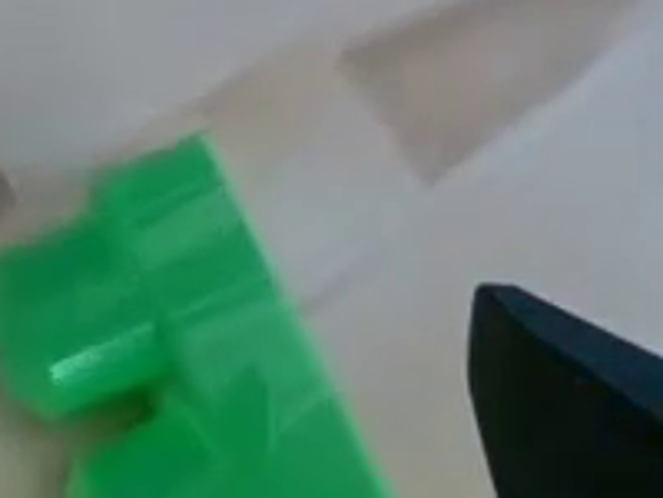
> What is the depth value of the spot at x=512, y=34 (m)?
0.232
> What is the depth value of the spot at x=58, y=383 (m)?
0.151
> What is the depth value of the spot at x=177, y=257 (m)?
0.152
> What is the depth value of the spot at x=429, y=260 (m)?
0.208
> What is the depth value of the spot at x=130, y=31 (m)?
0.192
